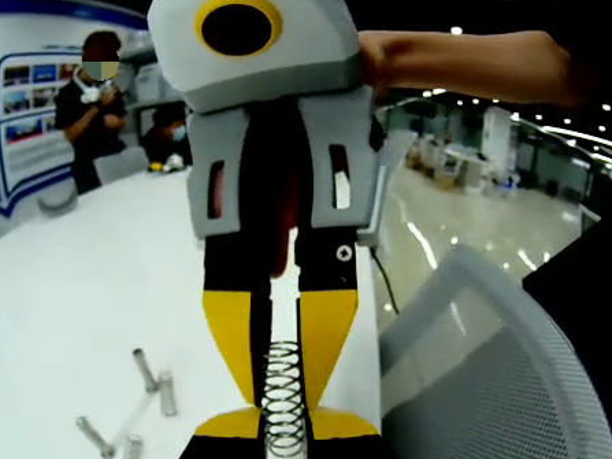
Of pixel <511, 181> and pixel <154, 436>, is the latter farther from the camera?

nope

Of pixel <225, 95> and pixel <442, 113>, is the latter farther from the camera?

yep

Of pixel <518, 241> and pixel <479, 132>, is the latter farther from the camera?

yep

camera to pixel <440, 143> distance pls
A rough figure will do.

approx. 18 feet

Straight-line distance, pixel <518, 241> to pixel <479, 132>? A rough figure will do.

approx. 11 feet

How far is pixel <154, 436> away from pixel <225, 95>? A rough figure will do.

approx. 1 foot

